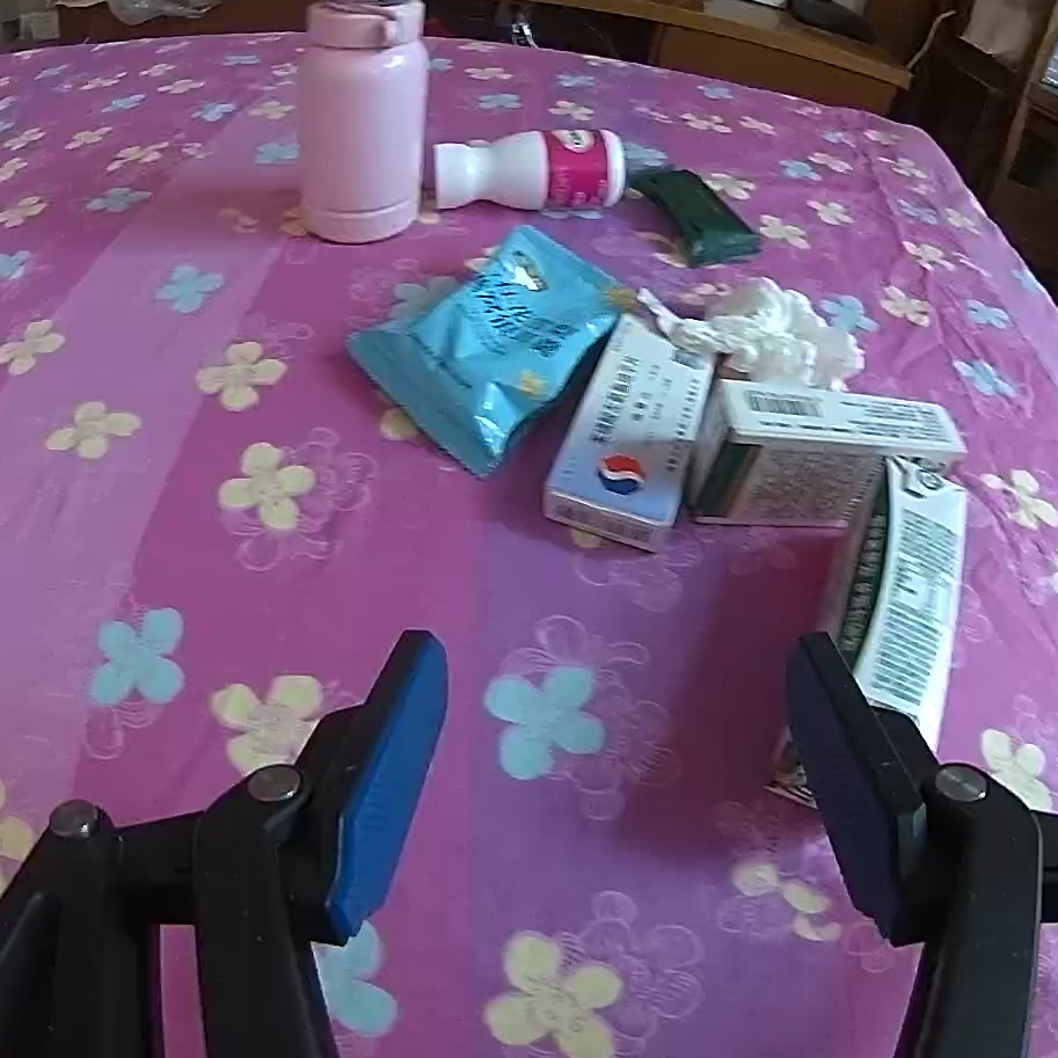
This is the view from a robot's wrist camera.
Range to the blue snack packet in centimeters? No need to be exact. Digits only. 28
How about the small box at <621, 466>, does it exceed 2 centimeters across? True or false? true
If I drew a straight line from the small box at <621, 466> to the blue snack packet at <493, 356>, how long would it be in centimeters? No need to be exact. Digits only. 7
